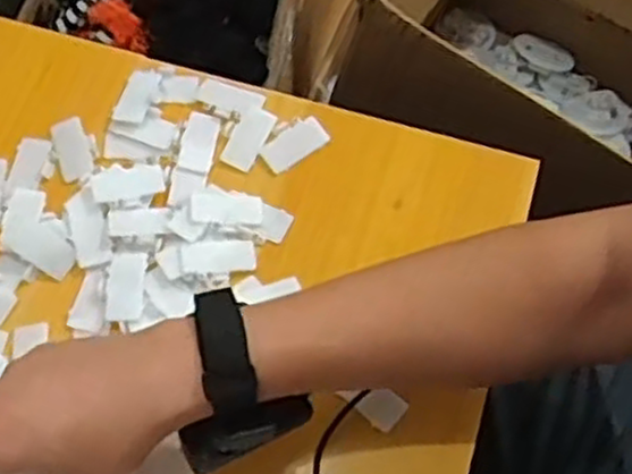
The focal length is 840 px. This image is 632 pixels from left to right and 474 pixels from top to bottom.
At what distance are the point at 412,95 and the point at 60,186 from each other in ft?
0.855

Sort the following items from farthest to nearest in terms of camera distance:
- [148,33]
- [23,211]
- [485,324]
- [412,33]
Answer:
[148,33], [412,33], [23,211], [485,324]

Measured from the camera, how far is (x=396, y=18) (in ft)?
2.026

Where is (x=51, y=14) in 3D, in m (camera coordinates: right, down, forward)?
(-0.289, -0.244, 0.914)

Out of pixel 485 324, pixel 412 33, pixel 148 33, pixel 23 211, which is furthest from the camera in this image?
pixel 148 33

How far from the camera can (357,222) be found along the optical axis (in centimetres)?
57.0

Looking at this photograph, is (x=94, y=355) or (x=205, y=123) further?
(x=205, y=123)

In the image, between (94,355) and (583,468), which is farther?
(583,468)

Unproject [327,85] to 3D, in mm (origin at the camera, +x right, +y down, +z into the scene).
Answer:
(13, -173, 958)

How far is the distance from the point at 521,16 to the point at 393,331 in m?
0.589

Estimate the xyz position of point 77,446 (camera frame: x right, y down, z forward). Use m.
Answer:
(-0.116, 0.102, 0.408)

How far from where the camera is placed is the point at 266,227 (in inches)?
22.00

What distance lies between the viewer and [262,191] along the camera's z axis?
57.2cm

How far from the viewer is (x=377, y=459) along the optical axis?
1.629 ft

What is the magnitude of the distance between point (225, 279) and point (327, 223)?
0.080 metres

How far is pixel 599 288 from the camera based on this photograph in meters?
0.400

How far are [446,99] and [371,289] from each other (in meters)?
0.240

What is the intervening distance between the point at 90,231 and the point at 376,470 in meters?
0.238

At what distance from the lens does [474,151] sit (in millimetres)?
584

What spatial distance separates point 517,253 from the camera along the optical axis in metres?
0.413

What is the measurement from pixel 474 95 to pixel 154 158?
236 mm

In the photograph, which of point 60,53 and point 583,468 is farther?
point 60,53

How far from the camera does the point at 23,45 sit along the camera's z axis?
0.629 metres
